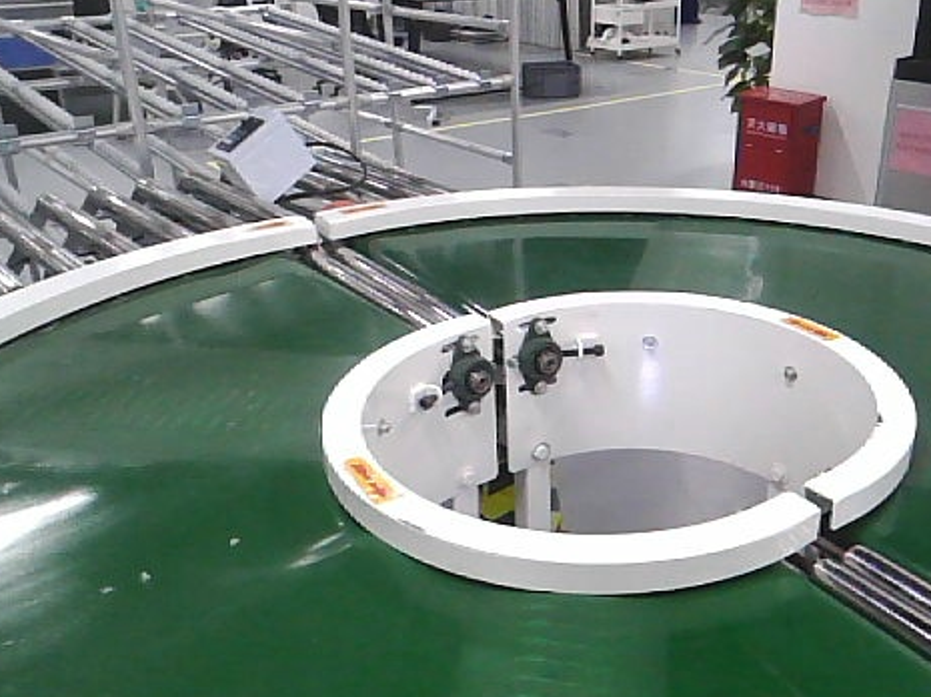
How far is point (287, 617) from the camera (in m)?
0.806
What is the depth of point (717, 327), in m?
1.303
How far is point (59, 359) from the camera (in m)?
1.263
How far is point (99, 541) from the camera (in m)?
0.910
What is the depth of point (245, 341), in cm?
130.0
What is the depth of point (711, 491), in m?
2.435
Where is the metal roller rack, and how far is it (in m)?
(127, 89), 2.330 m
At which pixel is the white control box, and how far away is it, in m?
(265, 157), 2.034 m
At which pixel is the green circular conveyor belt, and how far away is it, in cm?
(151, 561), 88.2 cm
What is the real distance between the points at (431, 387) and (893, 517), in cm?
56.2
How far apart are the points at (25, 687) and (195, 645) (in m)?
0.120
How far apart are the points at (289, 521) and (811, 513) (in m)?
0.487
